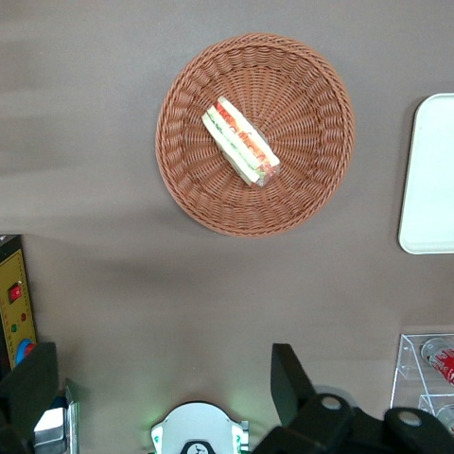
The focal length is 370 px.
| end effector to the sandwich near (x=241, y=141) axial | 0.37 meters |
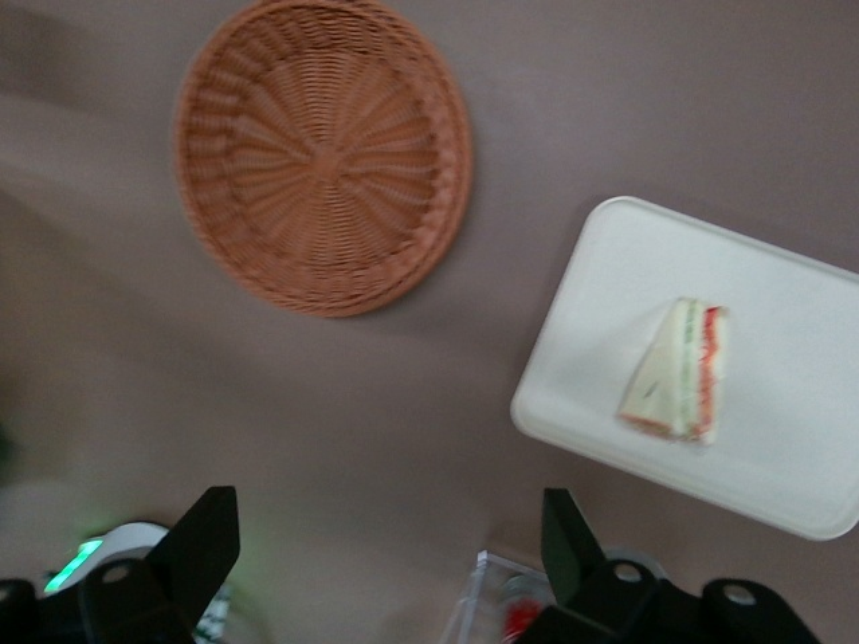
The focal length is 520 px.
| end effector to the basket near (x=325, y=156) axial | 0.40 meters |
